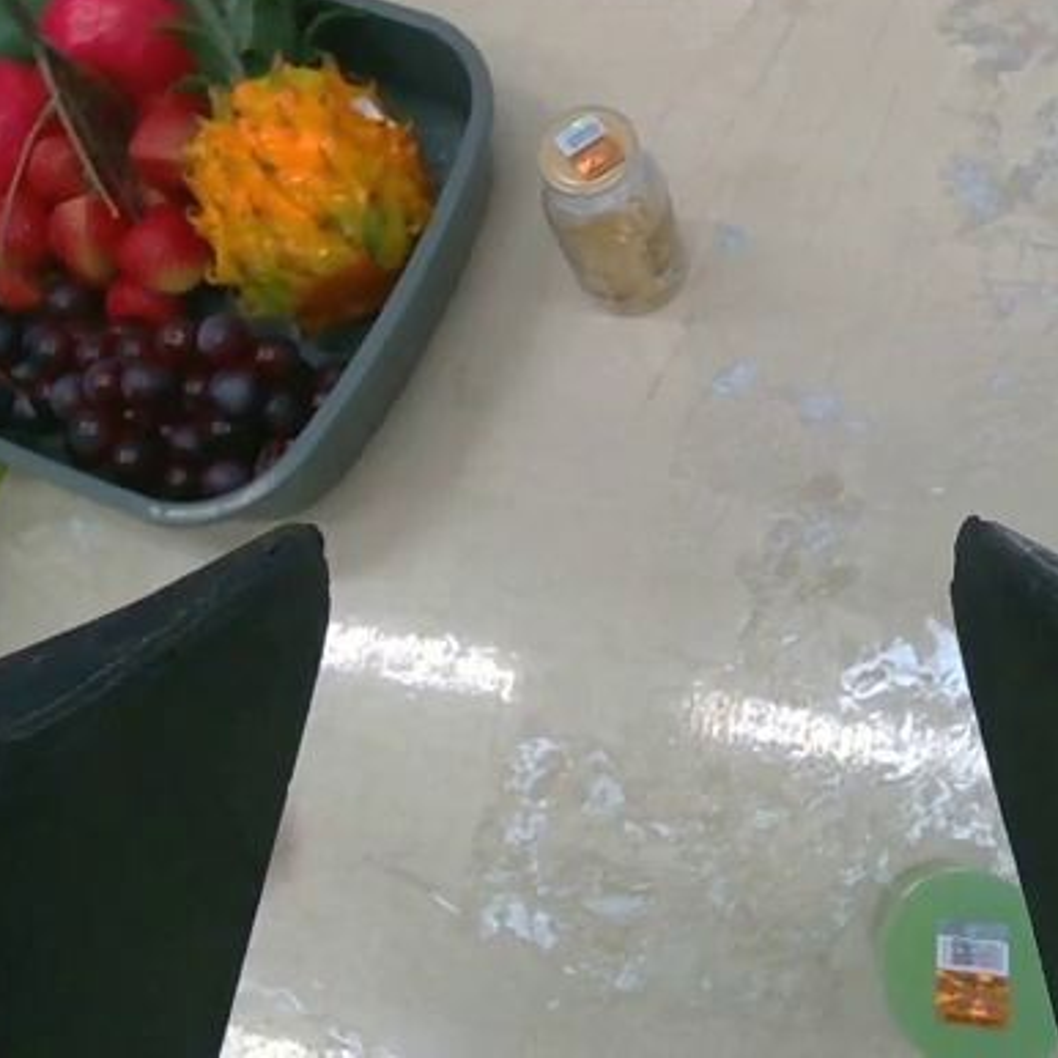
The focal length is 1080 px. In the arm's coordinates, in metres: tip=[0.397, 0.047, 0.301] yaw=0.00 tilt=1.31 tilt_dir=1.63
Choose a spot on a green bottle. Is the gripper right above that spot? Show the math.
Green bottle: at (968, 963)
Where the gripper would land: (787, 775)
Offset right in the image ≈ 0.052 m
Offset up in the image ≈ -0.059 m
Image right, in the arm's axes = (cos(yaw), sin(yaw)) = (cos(0.00), sin(0.00)) = (1.000, 0.000)
Image up, in the arm's axes = (-sin(yaw), cos(yaw)) = (0.000, 1.000)
Move = offset right × image right + offset up × image up = 0.052 × (1.000, 0.000) + (-0.059) × (0.000, 1.000) = (0.052, -0.059) m
Target = tip + move = (0.397, 0.047) + (0.052, -0.059) = (0.449, -0.012) m
Distance to move = √(0.052² + (-0.059)²) = 0.079 m
Lined up (within 0.02 m)? 0.079 ≥ 0.02, so no
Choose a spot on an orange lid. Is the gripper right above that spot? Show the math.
Orange lid: at (587, 149)
Where the gripper would land: (787, 775)
Offset right in the image ≈ -0.056 m
Offset up in the image ≈ 0.214 m
Image right, in the arm's axes = (cos(yaw), sin(yaw)) = (cos(0.00), sin(0.00)) = (1.000, 0.000)
Image up, in the arm's axes = (-sin(yaw), cos(yaw)) = (0.000, 1.000)
Move = offset right × image right + offset up × image up = -0.056 × (1.000, 0.000) + 0.214 × (0.000, 1.000) = (-0.056, 0.214) m
Target = tip + move = (0.397, 0.047) + (-0.056, 0.214) = (0.341, 0.261) m
Distance to move = √((-0.056)² + 0.214²) = 0.221 m
Lined up (within 0.02 m)? 0.221 ≥ 0.02, so no
